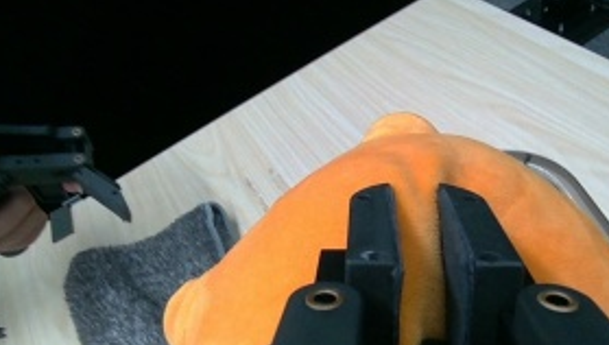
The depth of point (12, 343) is 43 centimetres.
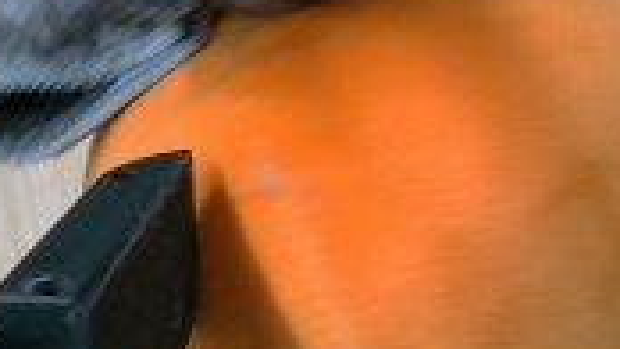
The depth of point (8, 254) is 24 centimetres.
